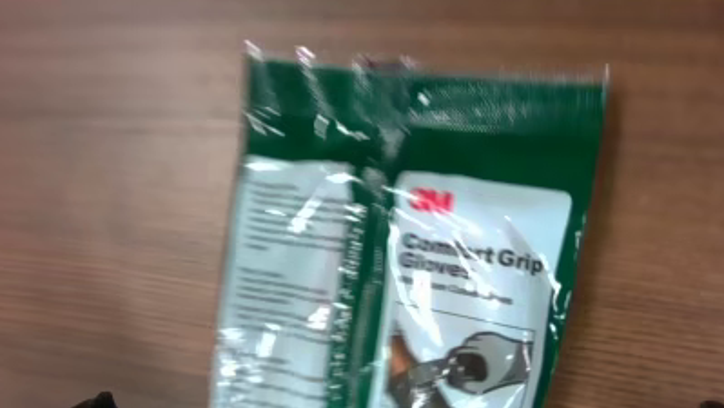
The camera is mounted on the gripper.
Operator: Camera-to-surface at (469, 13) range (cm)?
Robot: about 23 cm
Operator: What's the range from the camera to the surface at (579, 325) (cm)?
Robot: about 21 cm
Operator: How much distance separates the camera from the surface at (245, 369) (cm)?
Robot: about 24 cm
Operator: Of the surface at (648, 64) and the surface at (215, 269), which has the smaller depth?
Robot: the surface at (648, 64)
